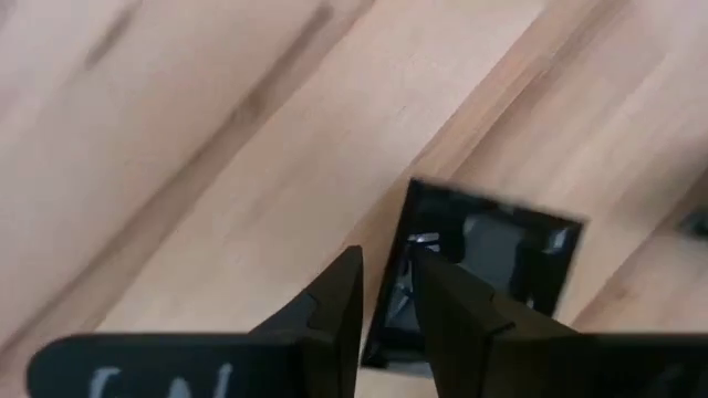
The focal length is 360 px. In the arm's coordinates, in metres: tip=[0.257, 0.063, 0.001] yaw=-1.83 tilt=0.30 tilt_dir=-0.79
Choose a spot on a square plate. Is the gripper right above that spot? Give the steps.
Square plate: pixel (510, 242)
Going straight down, the gripper lands at: (389, 264)
Error right in the picture ≈ 0.037 m
Error up in the picture ≈ 0.007 m
Picture right, in the arm's axes = (cos(yaw), sin(yaw)) = (cos(-1.83), sin(-1.83)) = (-0.256, -0.967)
Picture up, in the arm's axes = (-sin(yaw), cos(yaw)) = (0.967, -0.256)
Move = error right · picture right + error up · picture up = 0.037 · (-0.256, -0.967) + 0.007 · (0.967, -0.256) = (-0.003, -0.038) m
Goal = tip + move = (0.257, 0.063) + (-0.003, -0.038) = (0.254, 0.025) m
Length of the move = √((-0.003)² + (-0.038)²) = 0.038 m
Lined up (within 0.02 m)? 0.038 ≥ 0.02, so no
